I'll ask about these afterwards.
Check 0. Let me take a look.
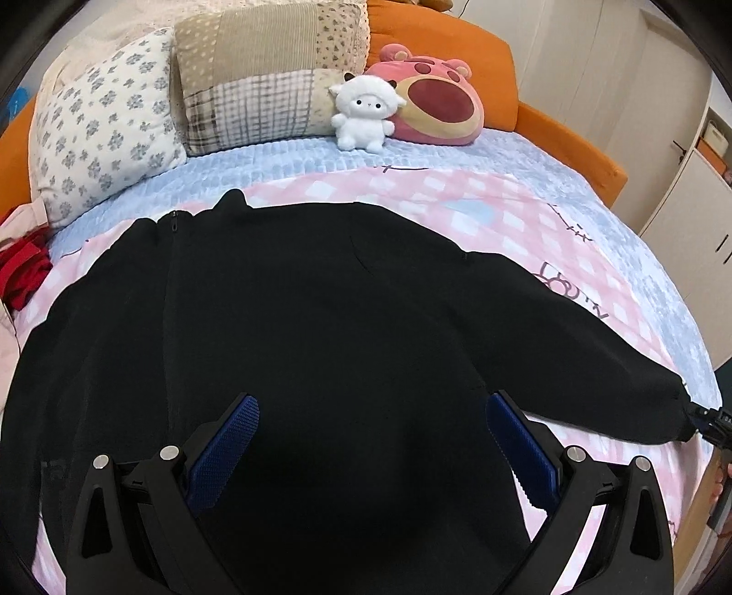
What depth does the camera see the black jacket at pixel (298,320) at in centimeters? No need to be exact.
21
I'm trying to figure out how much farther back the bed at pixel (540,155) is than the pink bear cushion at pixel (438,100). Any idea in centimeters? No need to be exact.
18
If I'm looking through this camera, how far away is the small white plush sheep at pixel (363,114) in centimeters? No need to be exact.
46
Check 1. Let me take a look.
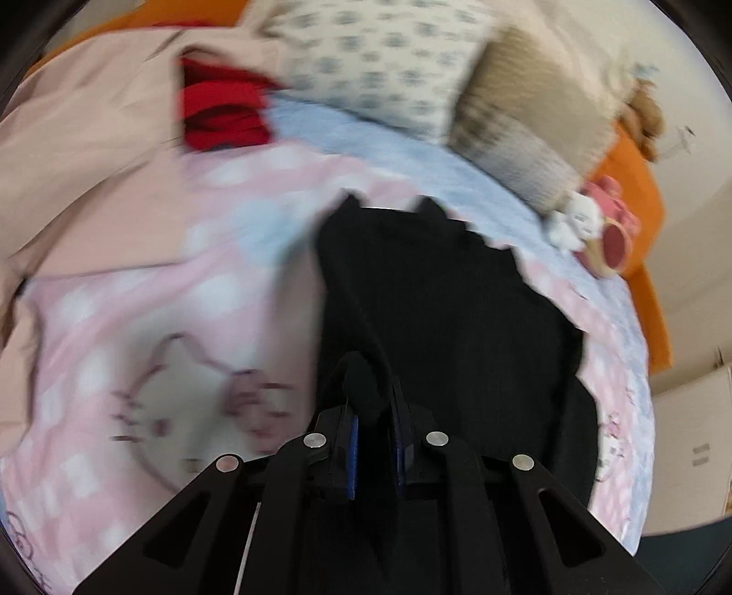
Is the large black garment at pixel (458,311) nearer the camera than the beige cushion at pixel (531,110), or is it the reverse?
large black garment
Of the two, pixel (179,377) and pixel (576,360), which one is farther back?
pixel (576,360)
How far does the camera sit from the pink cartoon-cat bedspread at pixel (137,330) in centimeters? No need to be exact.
17
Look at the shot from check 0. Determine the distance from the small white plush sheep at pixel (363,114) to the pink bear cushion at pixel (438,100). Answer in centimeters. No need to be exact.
20
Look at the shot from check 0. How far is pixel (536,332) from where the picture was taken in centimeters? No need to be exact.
22
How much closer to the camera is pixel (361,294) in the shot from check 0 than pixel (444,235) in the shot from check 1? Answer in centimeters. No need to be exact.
10
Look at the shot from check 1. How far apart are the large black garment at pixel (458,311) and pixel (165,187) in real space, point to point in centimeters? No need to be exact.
31
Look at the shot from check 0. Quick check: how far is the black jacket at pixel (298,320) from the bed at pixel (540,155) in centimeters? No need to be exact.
92
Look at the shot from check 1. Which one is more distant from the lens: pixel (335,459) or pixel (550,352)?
pixel (550,352)
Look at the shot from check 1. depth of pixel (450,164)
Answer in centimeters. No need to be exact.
47
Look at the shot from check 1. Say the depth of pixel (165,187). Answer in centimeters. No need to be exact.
19
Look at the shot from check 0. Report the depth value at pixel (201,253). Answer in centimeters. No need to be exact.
25
